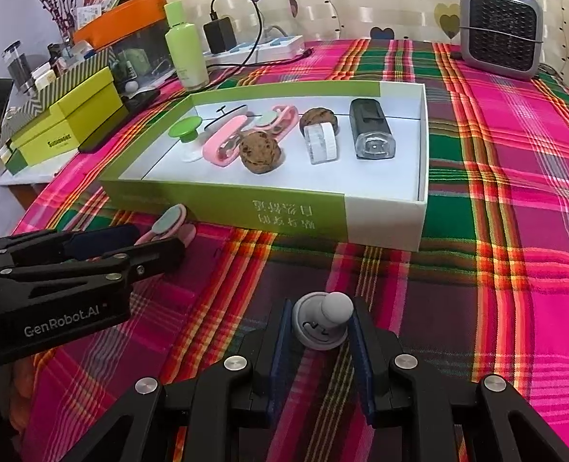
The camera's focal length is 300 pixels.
est. distance the pink clip at (172, 219) to the small grey round knob at (322, 320) (metres): 0.113
est. distance the spot at (115, 152) to the spot at (398, 233) (metres): 0.360
est. distance the spot at (467, 125) to the spot at (456, 185) (metres): 0.087
